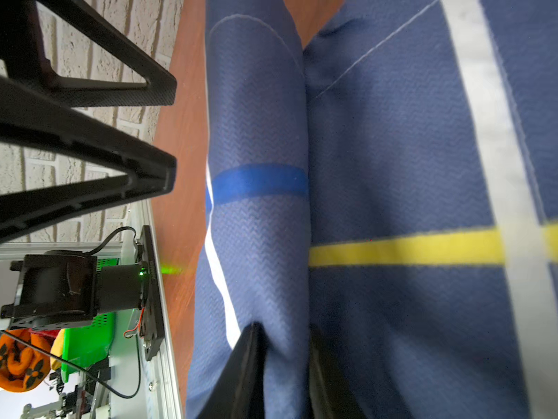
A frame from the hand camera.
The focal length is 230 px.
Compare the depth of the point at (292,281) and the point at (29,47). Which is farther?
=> the point at (29,47)
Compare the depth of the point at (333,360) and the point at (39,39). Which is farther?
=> the point at (39,39)
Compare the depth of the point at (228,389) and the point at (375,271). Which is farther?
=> the point at (375,271)
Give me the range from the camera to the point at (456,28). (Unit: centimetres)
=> roughly 7 cm
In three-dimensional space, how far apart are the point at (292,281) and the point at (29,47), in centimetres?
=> roughly 16 cm
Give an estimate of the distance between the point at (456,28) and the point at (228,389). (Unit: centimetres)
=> roughly 12 cm
